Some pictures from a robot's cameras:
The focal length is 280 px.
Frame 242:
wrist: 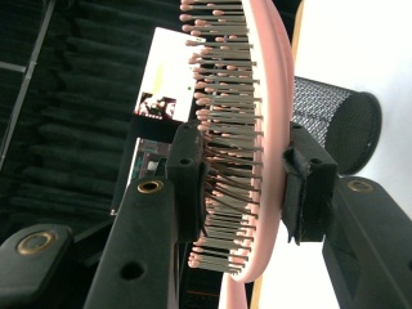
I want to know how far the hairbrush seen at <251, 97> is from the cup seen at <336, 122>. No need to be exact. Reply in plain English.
Straight-line distance, the hairbrush seen at <251, 97> to the cup seen at <336, 122>: 160 mm.

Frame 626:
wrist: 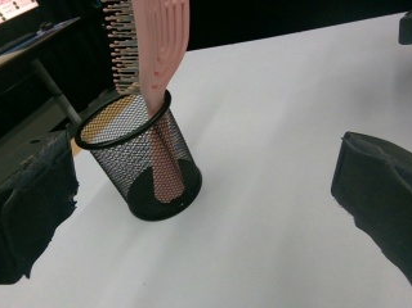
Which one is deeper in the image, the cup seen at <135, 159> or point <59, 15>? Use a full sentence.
Of point <59, 15> and the cup seen at <135, 159>, the one with the larger depth is point <59, 15>.

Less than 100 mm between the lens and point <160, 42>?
no

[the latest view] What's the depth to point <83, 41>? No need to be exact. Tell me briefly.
Looking through the camera, point <83, 41> is about 2038 mm away.

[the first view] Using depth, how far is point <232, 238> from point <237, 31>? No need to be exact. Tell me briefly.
From point <232, 238> to point <237, 31> it is 78 mm.

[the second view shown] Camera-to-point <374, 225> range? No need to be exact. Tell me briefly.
From the lens, point <374, 225> is about 79 mm away.

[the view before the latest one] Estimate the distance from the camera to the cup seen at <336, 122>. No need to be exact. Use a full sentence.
The cup seen at <336, 122> appears at a camera distance of 228 mm.

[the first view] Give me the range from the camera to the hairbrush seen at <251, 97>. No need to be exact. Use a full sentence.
The distance from the camera to the hairbrush seen at <251, 97> is 98 mm.

